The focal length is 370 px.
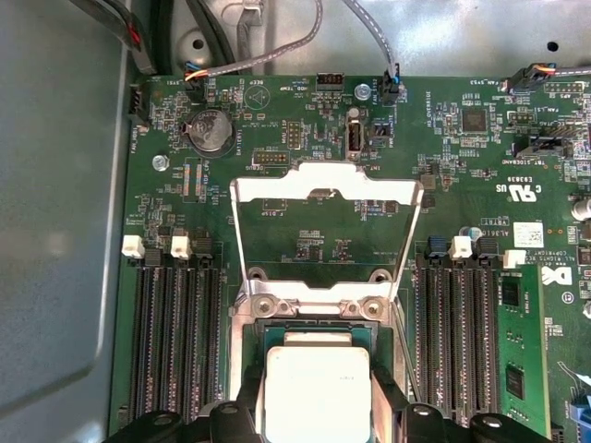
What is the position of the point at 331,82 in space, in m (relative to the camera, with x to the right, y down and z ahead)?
(0.017, -0.066, 0.169)

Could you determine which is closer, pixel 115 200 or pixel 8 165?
pixel 8 165

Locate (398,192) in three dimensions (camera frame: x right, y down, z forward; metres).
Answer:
(0.046, -0.015, 0.166)

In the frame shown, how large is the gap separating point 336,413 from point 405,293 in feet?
0.19

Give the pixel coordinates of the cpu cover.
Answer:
(323, 181)

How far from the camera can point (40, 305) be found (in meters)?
0.12

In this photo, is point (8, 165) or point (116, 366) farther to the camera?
point (116, 366)

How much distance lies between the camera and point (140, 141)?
173 mm

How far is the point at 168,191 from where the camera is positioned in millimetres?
170

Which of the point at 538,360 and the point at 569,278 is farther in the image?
the point at 569,278

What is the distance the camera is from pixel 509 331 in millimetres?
146

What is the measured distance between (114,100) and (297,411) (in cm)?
15.8

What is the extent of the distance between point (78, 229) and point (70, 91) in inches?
2.04

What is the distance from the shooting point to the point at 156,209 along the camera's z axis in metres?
0.17

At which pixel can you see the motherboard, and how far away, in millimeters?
(463, 166), 167 millimeters

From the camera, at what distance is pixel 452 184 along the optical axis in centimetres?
16.6

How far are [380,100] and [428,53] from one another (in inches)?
1.79

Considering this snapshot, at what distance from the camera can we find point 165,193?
0.17m

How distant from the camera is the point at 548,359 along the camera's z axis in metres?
0.16
